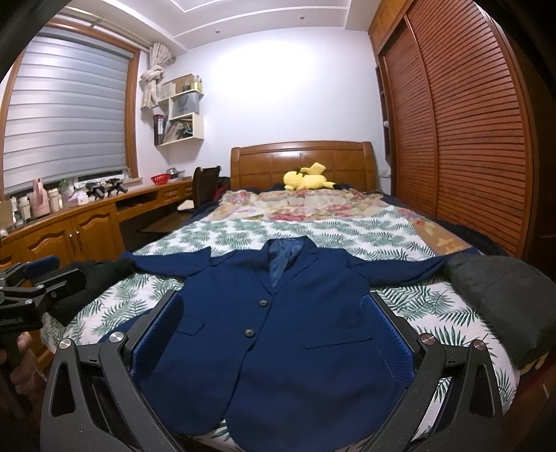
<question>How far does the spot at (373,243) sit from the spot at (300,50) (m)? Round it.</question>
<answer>2.29 m</answer>
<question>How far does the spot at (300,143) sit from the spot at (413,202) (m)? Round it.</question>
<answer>1.24 m</answer>
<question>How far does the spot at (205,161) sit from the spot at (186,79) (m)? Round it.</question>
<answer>1.10 m</answer>
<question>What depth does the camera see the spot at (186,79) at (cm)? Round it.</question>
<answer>192 cm</answer>
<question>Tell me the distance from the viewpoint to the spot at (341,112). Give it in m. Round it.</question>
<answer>1.91 m</answer>
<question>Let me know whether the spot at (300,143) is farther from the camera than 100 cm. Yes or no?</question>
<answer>yes</answer>
